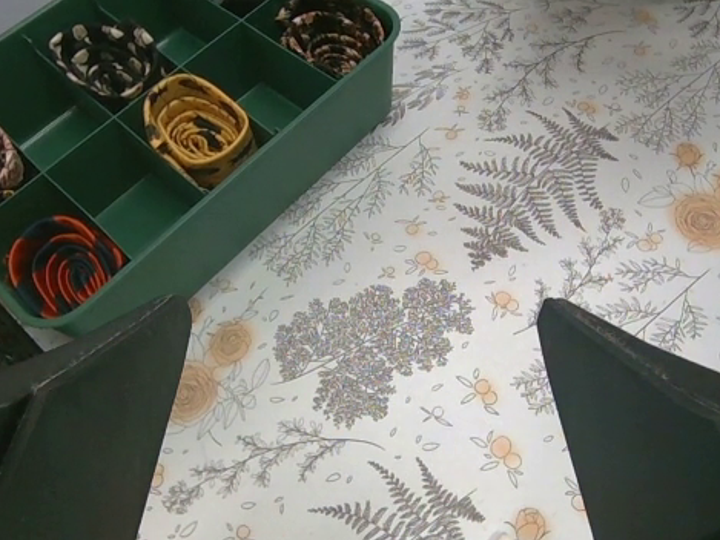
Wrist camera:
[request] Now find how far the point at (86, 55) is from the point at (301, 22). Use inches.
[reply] 6.7 inches
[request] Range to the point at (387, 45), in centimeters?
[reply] 39.8 centimeters
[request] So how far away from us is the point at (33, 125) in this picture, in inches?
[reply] 19.0 inches
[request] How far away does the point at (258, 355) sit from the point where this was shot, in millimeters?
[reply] 396 millimeters
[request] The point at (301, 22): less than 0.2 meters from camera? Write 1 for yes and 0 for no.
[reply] 0
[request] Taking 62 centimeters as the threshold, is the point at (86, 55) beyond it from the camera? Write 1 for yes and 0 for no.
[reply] 0
